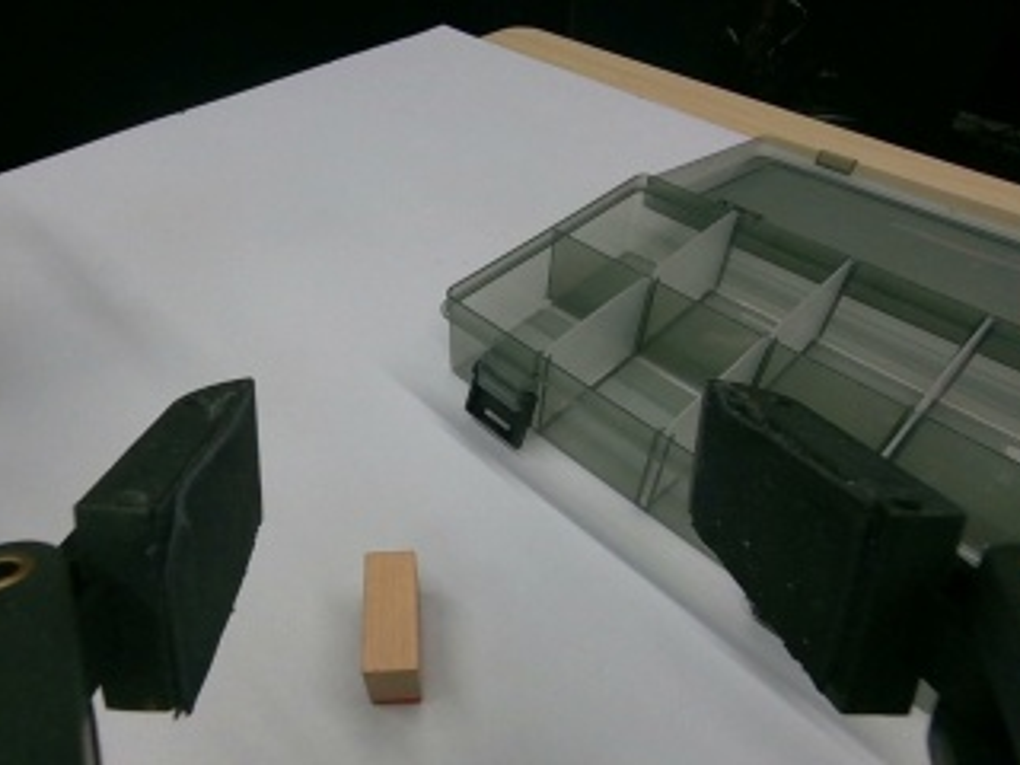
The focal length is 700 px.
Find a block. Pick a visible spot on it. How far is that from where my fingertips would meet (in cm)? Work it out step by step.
Where the fingertips would meet: pixel (471, 421), depth ≈ 11.2 cm
Block: pixel (390, 626), depth ≈ 18.6 cm
Ahead = object depth − fingertip depth = 18.6 − 11.2 = 7.4 cm
Right of the fingertips ≈ -1.6 cm
Down from the fingertips ≈ 5.9 cm
Straight-line distance = √(ahead² + right² + down²) = √(7.4² + (-1.6)² + 5.9²) = 9.6 cm
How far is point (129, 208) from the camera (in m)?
0.39
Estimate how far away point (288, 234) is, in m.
0.37
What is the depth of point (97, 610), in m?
0.07
